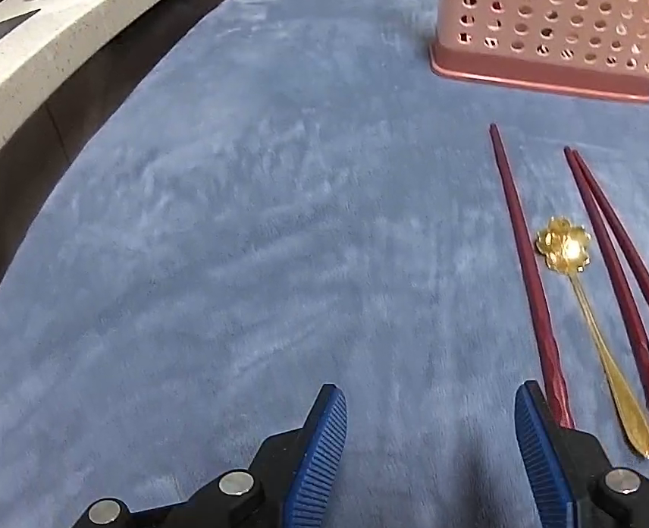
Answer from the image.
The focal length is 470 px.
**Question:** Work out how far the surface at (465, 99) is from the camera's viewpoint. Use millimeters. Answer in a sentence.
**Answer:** Looking through the camera, the surface at (465, 99) is about 293 millimeters away.

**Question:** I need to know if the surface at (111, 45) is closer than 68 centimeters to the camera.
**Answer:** yes

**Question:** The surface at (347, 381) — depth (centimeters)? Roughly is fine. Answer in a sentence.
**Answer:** Relative to the camera, the surface at (347, 381) sits at a depth of 18 centimeters.

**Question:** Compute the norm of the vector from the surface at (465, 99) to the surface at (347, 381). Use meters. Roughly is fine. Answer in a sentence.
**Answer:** The real-world distance between the surface at (465, 99) and the surface at (347, 381) is approximately 0.21 meters.

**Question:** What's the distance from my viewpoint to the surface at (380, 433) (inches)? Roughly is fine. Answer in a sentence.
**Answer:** The surface at (380, 433) has a depth from the camera of 6 inches.

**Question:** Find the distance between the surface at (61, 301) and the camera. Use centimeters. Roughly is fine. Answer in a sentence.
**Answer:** Measured from the camera, the surface at (61, 301) is 21 centimeters away.

